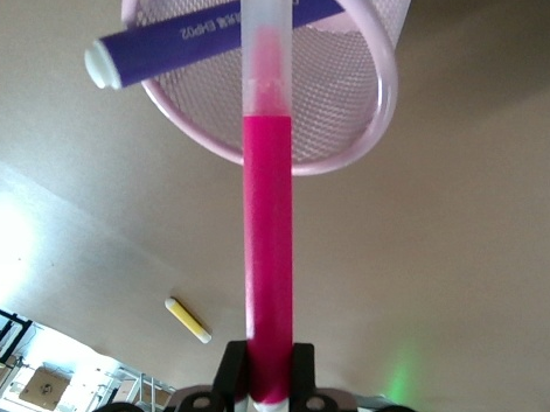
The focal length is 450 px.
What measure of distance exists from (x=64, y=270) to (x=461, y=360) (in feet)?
1.827

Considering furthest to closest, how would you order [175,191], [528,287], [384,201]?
[175,191] > [528,287] > [384,201]

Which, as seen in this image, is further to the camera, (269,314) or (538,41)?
(538,41)

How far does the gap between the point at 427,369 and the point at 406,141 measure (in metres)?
0.382

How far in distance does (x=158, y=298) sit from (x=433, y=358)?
1.245 ft

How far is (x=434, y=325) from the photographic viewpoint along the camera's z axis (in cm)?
43.9

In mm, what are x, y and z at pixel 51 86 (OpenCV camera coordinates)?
(-161, -86, 336)

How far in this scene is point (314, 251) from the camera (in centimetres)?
39.9

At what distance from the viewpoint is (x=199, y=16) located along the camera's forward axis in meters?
0.137

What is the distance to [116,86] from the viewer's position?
5.08 inches

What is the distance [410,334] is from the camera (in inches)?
18.61

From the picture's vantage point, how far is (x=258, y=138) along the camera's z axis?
0.419 ft

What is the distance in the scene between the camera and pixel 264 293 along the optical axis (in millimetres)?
134

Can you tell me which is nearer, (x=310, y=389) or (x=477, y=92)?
(x=310, y=389)

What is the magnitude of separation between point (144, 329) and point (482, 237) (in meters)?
0.666

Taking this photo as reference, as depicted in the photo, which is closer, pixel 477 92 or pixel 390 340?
pixel 477 92

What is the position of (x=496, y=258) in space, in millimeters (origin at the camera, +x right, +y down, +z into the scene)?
(163, 39, 322)

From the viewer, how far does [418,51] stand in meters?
0.216

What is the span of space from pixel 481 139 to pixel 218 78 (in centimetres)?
15.2

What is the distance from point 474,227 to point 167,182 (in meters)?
0.247

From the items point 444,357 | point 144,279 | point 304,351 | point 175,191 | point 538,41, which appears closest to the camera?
point 304,351

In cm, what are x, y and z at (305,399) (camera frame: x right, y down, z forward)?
(0.8, 5.1, 11.8)

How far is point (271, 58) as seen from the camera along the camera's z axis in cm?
12.7
